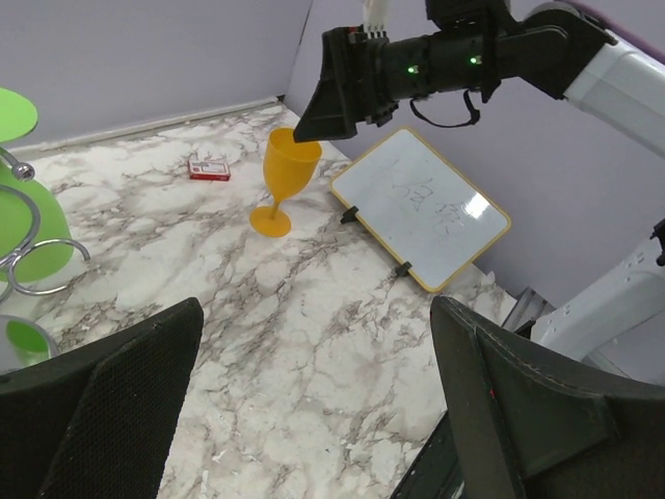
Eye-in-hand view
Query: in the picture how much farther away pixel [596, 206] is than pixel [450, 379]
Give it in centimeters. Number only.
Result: 59.1
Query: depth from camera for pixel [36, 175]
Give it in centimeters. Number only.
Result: 60.4
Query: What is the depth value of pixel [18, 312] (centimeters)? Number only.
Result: 47.1
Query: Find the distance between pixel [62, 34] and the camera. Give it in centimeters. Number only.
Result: 57.3
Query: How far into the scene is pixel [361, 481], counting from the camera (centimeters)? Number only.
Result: 48.7
